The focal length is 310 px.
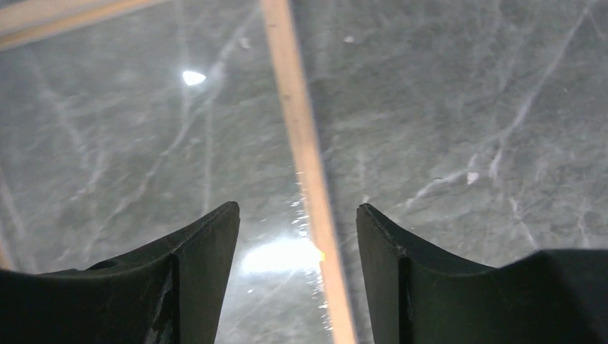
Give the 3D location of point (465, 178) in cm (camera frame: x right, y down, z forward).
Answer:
(11.5, 0.6, 22.8)

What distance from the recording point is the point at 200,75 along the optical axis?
242mm

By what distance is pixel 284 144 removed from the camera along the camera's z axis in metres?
0.242

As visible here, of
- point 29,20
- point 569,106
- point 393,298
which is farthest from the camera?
point 29,20

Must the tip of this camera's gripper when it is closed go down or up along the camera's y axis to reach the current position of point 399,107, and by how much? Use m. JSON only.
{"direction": "up", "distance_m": 0.065}

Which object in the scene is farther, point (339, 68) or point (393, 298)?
point (339, 68)

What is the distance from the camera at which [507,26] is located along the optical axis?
0.206 m

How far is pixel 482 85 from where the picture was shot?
0.706ft

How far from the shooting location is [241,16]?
22.9 centimetres

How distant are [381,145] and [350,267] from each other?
102 millimetres

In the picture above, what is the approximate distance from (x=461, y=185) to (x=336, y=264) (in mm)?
114

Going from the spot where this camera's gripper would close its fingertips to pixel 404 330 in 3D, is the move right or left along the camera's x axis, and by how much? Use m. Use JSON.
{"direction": "right", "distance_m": 0.028}

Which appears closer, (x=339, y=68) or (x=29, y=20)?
(x=339, y=68)

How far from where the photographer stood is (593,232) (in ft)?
0.729

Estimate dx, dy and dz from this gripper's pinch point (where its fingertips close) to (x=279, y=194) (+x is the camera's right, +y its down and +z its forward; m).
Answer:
(-0.018, 0.001, 0.101)

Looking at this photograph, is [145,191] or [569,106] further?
[145,191]

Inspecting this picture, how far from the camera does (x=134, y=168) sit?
0.868 feet

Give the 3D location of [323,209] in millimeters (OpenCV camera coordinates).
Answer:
(11, 31, 248)

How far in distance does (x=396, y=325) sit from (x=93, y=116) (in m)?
0.287

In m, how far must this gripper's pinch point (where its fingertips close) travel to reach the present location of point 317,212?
0.101

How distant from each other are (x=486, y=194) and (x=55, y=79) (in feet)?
1.178

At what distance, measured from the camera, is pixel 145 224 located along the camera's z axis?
0.895 feet

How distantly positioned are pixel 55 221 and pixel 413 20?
1.149 ft

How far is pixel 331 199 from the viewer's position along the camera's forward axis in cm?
24.5

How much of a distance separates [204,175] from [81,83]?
12.9cm

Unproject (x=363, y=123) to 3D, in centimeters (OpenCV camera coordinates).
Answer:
(4.0, -3.5, 23.1)

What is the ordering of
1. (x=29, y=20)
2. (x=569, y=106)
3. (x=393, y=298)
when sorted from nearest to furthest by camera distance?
(x=393, y=298)
(x=569, y=106)
(x=29, y=20)
